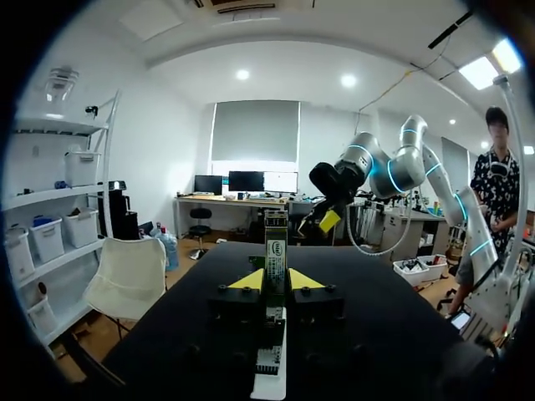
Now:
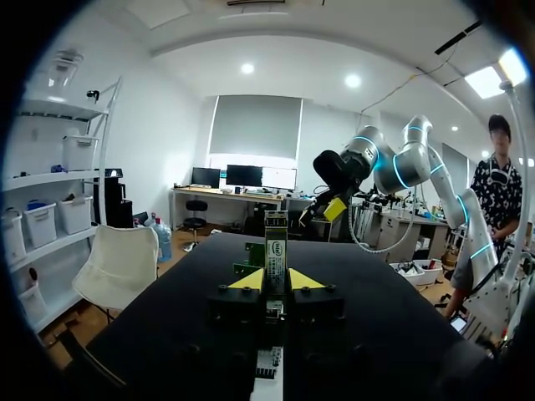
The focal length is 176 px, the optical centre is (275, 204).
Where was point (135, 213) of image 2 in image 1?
[140, 224]
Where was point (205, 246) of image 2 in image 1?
[212, 255]
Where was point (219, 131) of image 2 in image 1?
[220, 138]
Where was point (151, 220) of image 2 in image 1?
[156, 229]
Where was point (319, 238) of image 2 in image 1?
[323, 240]
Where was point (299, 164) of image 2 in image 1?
[300, 167]
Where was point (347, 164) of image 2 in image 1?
[341, 174]
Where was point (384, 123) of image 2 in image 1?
[383, 120]
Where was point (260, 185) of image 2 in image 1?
[262, 189]
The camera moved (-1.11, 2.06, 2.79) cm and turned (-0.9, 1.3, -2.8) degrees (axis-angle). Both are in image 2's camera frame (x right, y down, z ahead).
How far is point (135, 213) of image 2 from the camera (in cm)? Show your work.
Match in image 1: (140, 224)
Lens distortion: too large to triangulate
Depth by eye ≈ 172.9 cm
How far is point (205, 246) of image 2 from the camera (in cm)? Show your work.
Match in image 1: (212, 255)
Lens distortion: too large to triangulate
Depth by eye ≈ 58.0 cm
